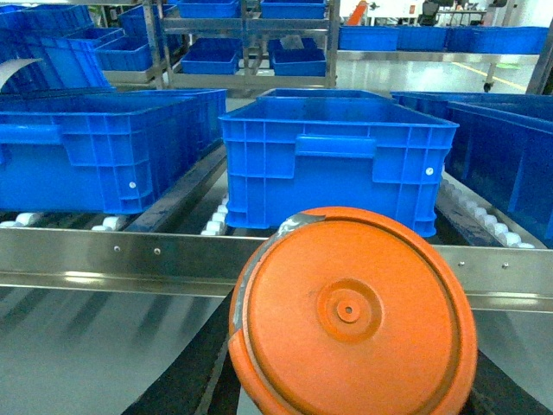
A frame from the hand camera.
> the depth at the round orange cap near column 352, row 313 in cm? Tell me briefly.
6.5 cm from the camera.
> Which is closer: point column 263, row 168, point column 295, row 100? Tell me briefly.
Looks like point column 263, row 168.
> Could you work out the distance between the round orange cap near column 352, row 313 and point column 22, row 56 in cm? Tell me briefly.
Straight line: 122.1 cm.
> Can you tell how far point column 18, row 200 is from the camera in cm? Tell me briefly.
Maybe 53.6 cm.
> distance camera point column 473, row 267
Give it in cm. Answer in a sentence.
That's 44.7 cm.
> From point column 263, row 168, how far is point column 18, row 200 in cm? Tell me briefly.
Around 39.3 cm.
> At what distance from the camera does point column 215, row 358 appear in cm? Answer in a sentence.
The camera is 6.3 cm from point column 215, row 358.
